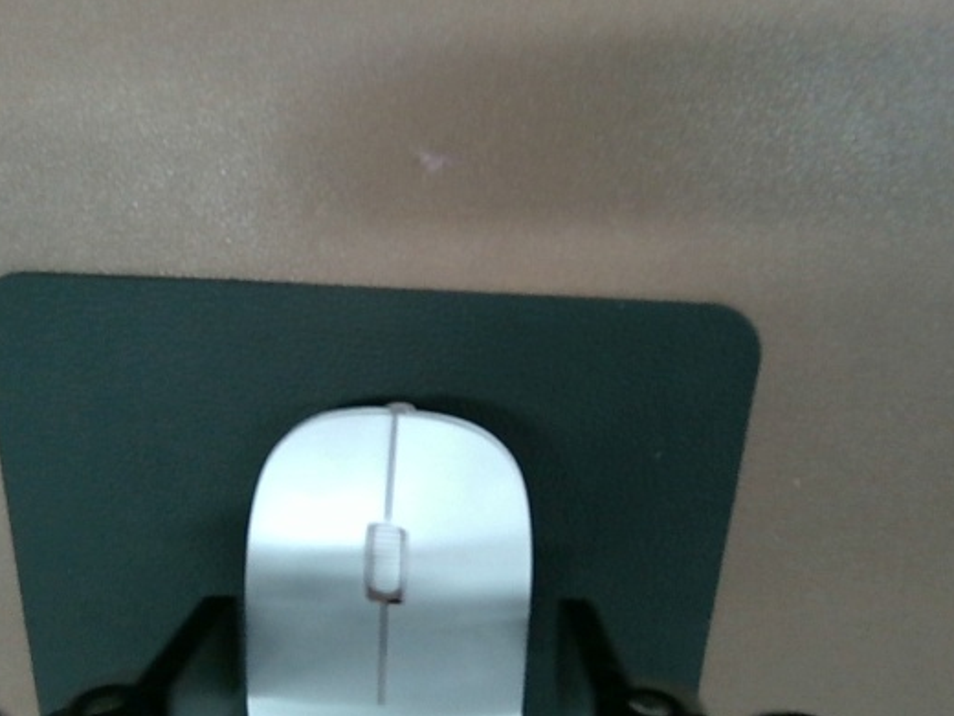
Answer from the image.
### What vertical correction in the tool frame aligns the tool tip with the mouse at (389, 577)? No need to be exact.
up: 3 centimetres

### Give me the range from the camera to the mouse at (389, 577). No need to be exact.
14 centimetres

